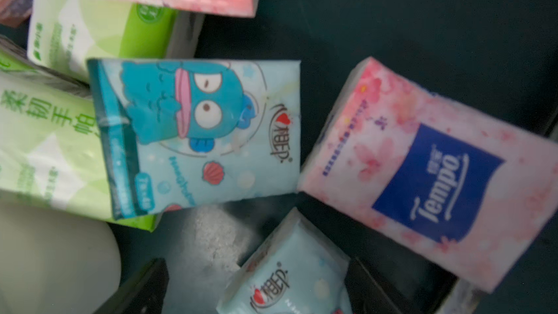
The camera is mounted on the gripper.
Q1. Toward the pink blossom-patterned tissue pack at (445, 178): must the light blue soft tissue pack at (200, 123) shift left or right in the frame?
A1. right

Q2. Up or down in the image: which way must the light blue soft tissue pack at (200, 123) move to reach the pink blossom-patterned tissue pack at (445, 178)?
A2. down

